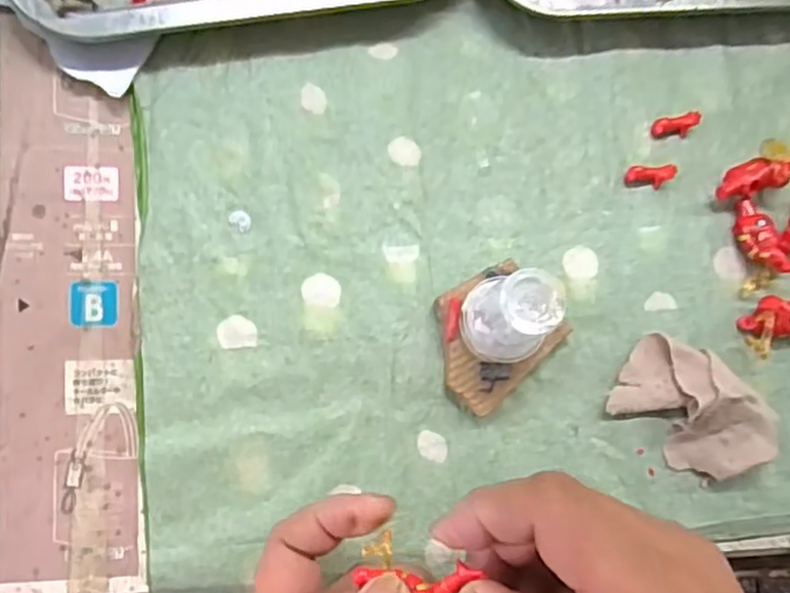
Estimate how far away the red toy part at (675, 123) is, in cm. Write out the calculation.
Endpoints: (649, 131), (700, 120)
Physical size: about 2.6 cm
Size in the image = sqrt((700 - 649)^2 + (131 - 120)^2) = 52 px
Focal length: about 690 px
Distance from the camera = focal length * physical size / size in the image = 690 * 2.6 / 52 = 34.5 cm
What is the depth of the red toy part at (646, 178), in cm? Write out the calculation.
Endpoints: (623, 178), (675, 176)
Physical size: about 2.5 cm
Size in the image = sqrt((675 - 623)^2 + (178 - 176)^2) = 52 px
Distance from the camera = focal length * physical size / size in the image = 690 * 2.5 / 52 = 33.2 cm
